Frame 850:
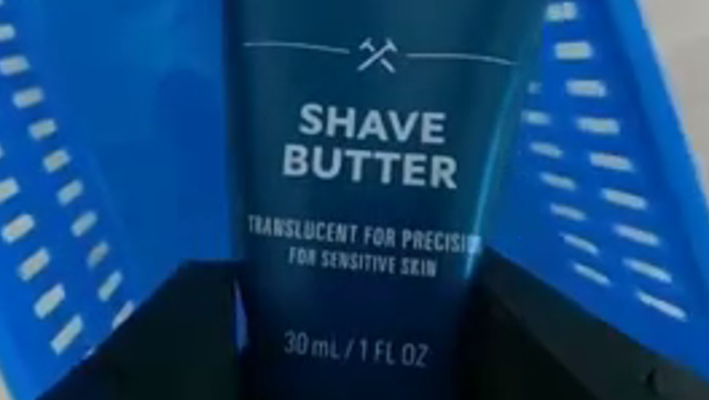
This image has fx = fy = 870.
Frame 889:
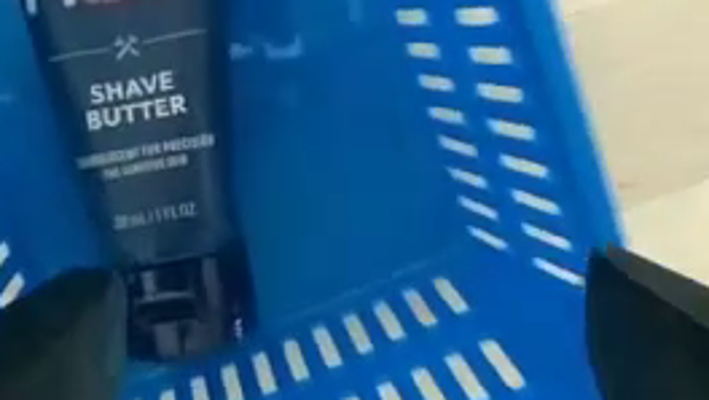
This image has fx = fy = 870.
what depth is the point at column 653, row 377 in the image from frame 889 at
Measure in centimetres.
9.4 centimeters
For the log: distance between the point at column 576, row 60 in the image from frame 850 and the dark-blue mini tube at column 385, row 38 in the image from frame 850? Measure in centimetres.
8.2 centimeters
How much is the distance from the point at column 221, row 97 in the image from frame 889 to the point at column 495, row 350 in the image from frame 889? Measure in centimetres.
7.1 centimeters
